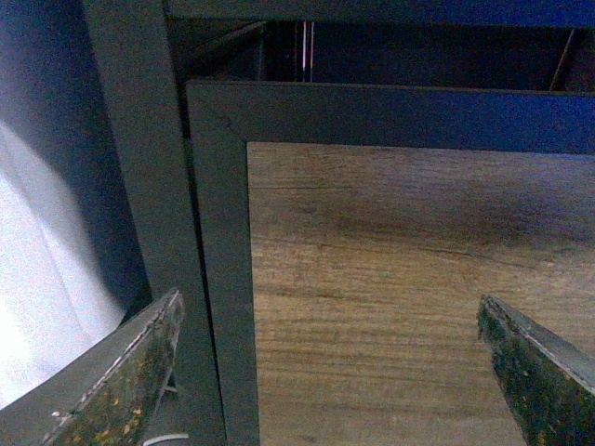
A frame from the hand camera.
distance from camera to the spot at (243, 290) (inches)? Reply in plain English. Looks like 9.5 in.
Who is nearer to the camera, the spot at (533, 271) or the spot at (248, 373)? Reply in plain English. That's the spot at (533, 271).
The spot at (180, 154) vs the wood-grain floor at (390, 308), which is nearer the lens? Reply in plain English. the spot at (180, 154)
What is the distance between the camera and the spot at (257, 371) (inches)? Reply in plain English. Its depth is about 11.2 in.
